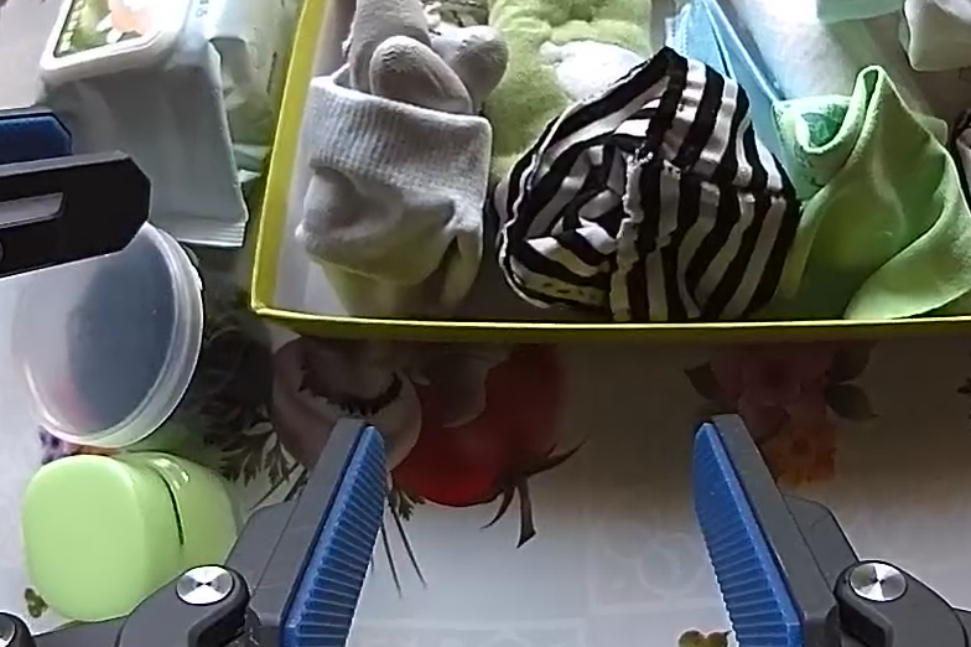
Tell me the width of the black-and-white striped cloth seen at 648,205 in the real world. Around 7.6 cm.
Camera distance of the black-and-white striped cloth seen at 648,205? Around 19.3 cm.
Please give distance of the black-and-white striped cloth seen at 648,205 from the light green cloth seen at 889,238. Around 7.3 cm.
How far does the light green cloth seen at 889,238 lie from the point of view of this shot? Around 20.1 cm.
